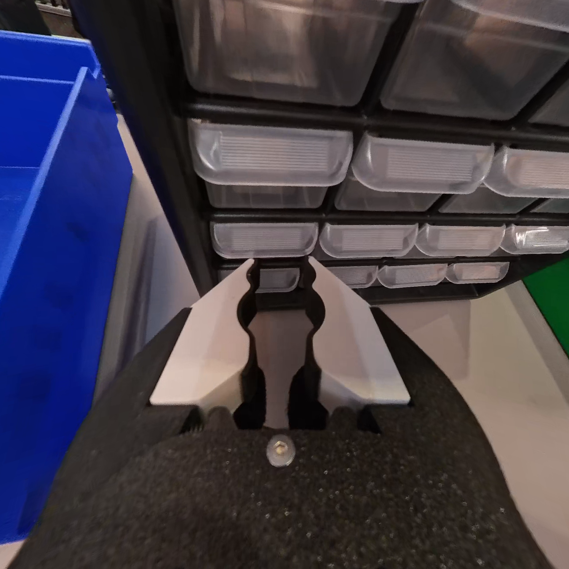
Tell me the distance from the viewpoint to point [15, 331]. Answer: That's 10.0 cm.
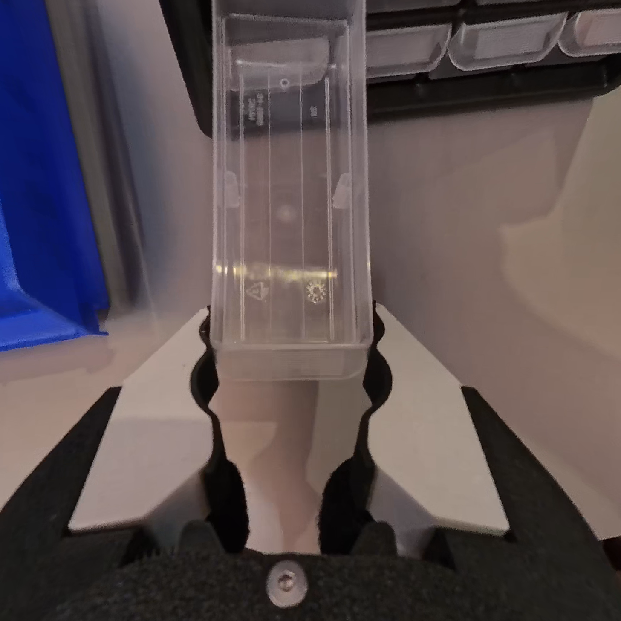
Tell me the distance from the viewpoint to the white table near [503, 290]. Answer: That's 24.4 cm.
